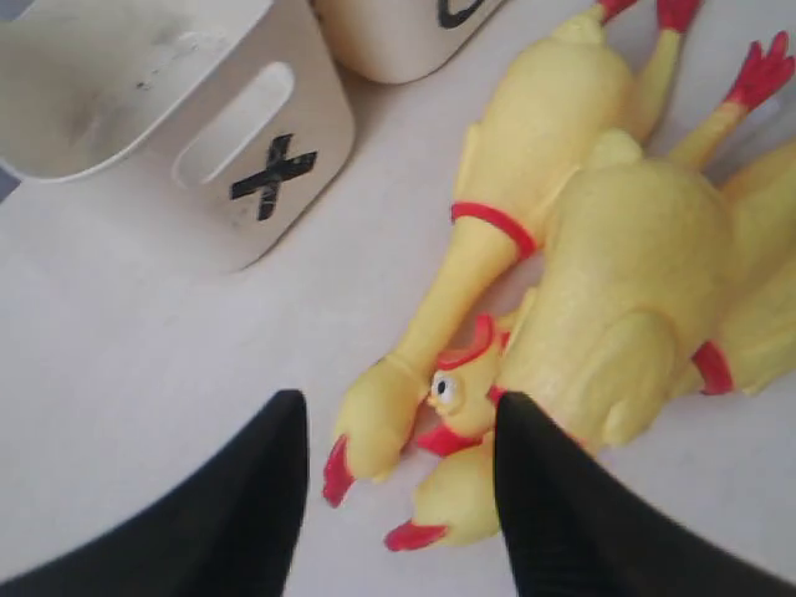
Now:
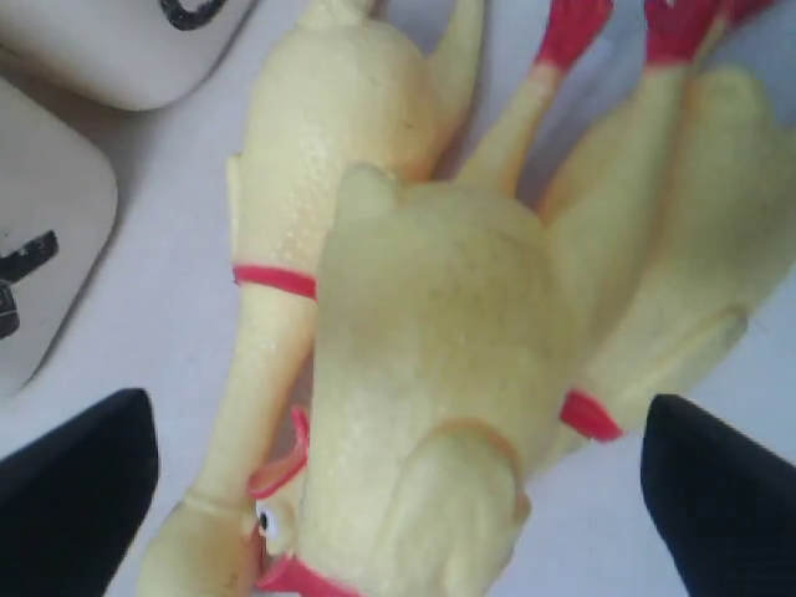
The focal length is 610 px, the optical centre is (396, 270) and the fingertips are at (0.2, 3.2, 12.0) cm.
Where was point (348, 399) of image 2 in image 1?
[574, 281]
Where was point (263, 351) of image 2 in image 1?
[467, 265]
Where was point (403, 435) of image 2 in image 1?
[611, 309]
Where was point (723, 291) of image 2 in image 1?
out of view
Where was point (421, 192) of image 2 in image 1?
[654, 156]
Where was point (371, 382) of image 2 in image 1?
[596, 270]
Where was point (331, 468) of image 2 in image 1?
[549, 324]
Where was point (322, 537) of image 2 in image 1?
[529, 370]
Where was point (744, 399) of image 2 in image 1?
out of view
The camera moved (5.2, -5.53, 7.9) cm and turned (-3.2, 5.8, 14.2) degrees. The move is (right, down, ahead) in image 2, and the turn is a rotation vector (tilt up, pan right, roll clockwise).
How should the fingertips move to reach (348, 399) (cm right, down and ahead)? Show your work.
In image 1: (574, 281)
Lens distortion: small
Without the rotation = (574, 281) rotated by (3.2, -5.8, -14.2) degrees = (503, 212)
Disparity in y = 212 - 399 = -187 px
Pixels from centre = 212 - 270 = -58 px
Depth = (focal length * move down - pixels from centre * move ahead) / disparity = (610 * (-5.53) - (-58) * 7.9) / (-187) = (-3373.3 - (-458.2)) / (-187) = -2915.1 / (-187) = 15.6 cm
Right of the camera = (x - centre x) * depth / focal length = (348 - 396) * 15.6 / 610 = -1.2 cm
Down from the camera = (y - centre y) * depth / focal length = (399 - 270) * 15.6 / 610 = 3.3 cm
Offset = (right, down, depth) - fingertips = (-1.2, 3.3, 15.6) - (0.2, 3.2, 12.0) = (-1.4, 0.1, 3.6) cm
Would closing now pinch that exact spot? no
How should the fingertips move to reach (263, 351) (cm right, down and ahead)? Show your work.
In image 1: (467, 265)
Lens distortion: small
Without the rotation = (467, 265) rotated by (3.2, -5.8, -14.2) degrees = (398, 222)
Disparity in x = 398 - 263 = 135 px
Pixels from centre = 398 - 396 = 2 px
Depth = (focal length * move right - pixels from centre * move ahead) / disparity = (610 * 5.2 - 2 * 7.9) / 135 = (3172 - 15.8) / 135 = 3156.2 / 135 = 23.4 cm
Right of the camera = (x - centre x) * depth / focal length = (263 - 396) * 23.4 / 610 = -5.1 cm
Down from the camera = (y - centre y) * depth / focal length = (351 - 270) * 23.4 / 610 = 3.1 cm
Offset = (right, down, depth) - fingertips = (-5.1, 3.1, 23.4) - (0.2, 3.2, 12.0) = (-5.3, -0.1, 11.4) cm
Would closing now pinch that exact spot? no
